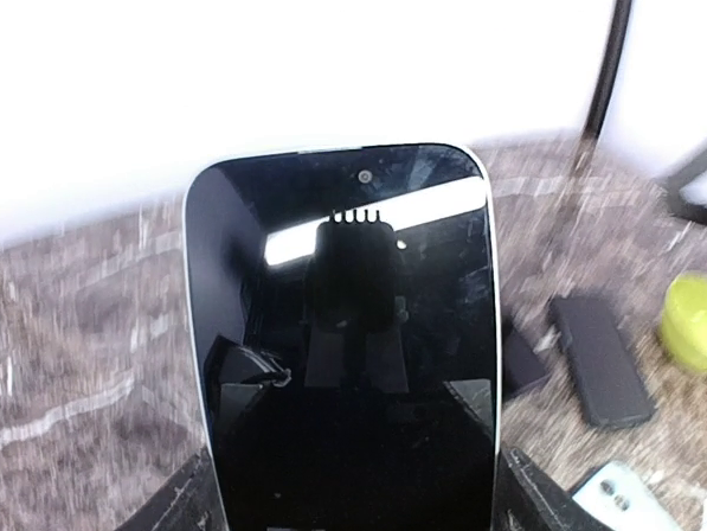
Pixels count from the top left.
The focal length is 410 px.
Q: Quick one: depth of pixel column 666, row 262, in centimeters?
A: I'd estimate 43.1 centimeters.
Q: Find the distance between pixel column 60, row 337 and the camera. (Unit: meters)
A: It's roughly 0.332 meters from the lens.
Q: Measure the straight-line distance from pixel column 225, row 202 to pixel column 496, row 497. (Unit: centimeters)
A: About 9.6 centimeters, straight-line.
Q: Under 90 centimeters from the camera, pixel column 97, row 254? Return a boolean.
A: true
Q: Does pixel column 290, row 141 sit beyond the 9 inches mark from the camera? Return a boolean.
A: true
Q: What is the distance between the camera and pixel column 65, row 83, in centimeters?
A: It's about 38.2 centimeters away.
